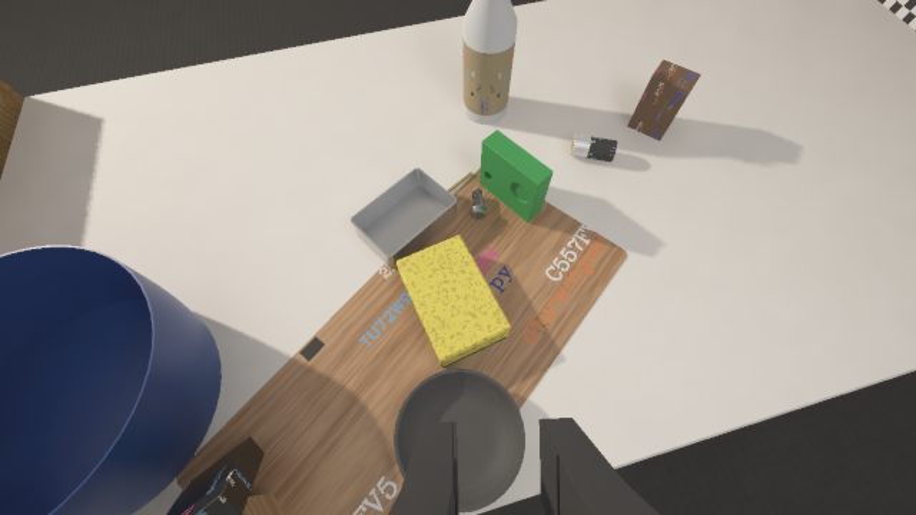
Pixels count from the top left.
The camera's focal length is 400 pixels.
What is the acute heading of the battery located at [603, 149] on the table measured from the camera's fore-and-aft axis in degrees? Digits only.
76
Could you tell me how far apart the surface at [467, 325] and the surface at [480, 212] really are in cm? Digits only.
14
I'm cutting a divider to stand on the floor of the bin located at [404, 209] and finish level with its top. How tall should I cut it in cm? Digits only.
3
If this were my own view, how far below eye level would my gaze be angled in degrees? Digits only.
63
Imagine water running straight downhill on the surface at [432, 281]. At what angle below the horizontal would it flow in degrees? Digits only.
0
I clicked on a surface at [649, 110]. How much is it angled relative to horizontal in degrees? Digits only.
90
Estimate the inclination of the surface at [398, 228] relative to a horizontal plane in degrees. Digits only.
0
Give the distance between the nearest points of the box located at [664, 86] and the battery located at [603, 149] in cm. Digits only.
5
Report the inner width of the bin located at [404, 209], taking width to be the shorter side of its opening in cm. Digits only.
6
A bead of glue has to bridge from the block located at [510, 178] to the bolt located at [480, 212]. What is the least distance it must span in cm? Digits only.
1
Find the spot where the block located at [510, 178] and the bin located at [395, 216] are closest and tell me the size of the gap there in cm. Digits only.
5
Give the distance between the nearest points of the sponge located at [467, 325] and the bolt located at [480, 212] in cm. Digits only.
4
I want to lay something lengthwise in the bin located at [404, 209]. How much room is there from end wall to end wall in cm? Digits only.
10
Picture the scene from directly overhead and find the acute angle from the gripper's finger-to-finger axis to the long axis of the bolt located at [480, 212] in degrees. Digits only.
90
